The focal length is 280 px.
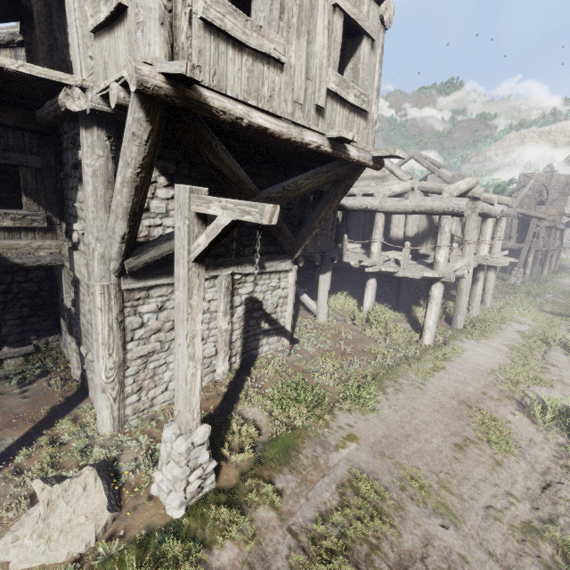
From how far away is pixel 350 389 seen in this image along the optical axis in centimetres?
668

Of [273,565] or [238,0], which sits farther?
[238,0]

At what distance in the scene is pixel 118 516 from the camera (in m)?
4.36

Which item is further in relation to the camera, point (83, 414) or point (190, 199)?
point (83, 414)

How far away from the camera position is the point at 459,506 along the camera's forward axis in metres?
4.46

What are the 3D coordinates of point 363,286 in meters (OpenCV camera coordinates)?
(3.88, 0.07, 14.02)

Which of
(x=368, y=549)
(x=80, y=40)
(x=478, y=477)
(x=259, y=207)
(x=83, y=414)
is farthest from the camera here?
(x=83, y=414)

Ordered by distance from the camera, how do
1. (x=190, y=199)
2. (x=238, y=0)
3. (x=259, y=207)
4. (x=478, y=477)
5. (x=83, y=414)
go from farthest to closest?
1. (x=83, y=414)
2. (x=238, y=0)
3. (x=478, y=477)
4. (x=190, y=199)
5. (x=259, y=207)

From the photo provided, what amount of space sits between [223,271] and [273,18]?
4.59 m

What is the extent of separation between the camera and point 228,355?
7.45 meters

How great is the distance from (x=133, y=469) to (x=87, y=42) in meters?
6.86

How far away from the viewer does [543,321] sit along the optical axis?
12500 millimetres

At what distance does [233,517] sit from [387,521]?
2.27 metres

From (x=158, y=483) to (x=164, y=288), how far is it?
3432mm

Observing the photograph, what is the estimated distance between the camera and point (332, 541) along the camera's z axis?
3.93 m

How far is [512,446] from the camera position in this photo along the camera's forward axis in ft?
18.2

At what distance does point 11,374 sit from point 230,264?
270 inches

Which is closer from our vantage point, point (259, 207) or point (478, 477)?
point (259, 207)

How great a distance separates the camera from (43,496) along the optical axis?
408 cm

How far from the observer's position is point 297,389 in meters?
6.89

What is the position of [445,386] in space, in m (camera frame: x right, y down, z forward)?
(4.13, 2.60, 7.32)

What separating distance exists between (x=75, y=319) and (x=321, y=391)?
19.6 ft

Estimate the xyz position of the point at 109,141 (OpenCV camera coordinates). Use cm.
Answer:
(-285, -234, 464)
